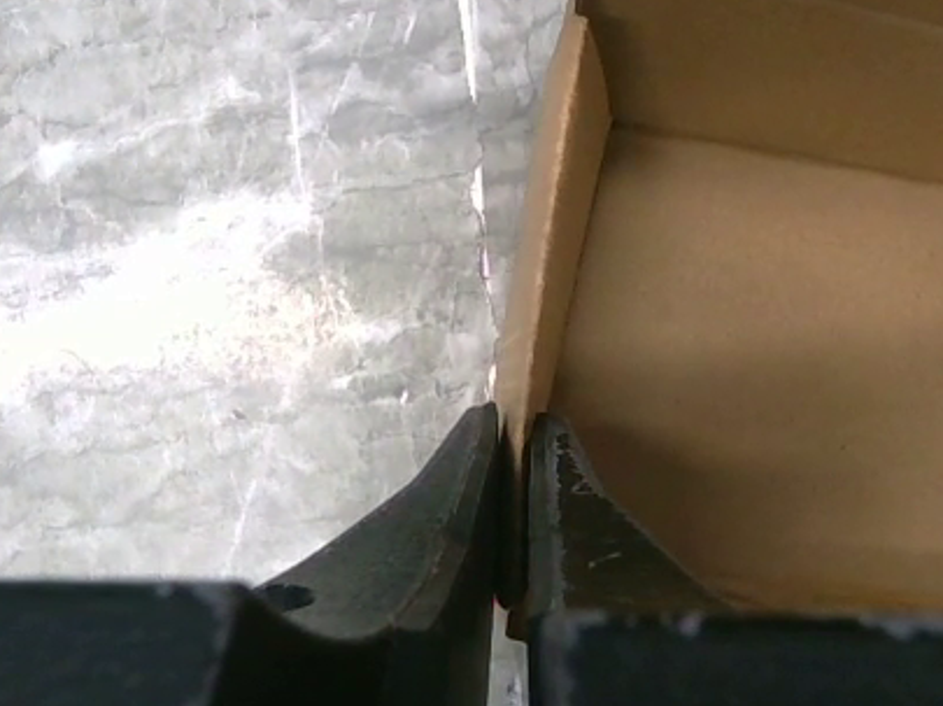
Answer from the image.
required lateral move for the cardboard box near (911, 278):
right
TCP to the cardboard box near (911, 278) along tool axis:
5.6 cm
